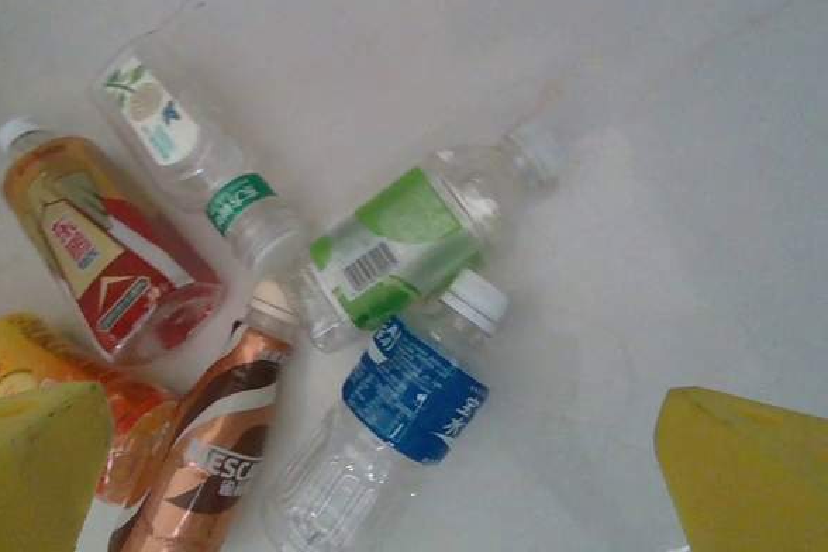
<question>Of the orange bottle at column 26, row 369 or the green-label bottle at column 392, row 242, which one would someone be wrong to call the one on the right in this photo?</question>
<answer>the orange bottle</answer>
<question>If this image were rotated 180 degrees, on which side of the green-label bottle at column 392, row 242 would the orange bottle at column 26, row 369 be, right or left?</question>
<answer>right</answer>
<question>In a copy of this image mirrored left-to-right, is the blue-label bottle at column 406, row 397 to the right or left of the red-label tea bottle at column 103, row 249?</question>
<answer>left</answer>
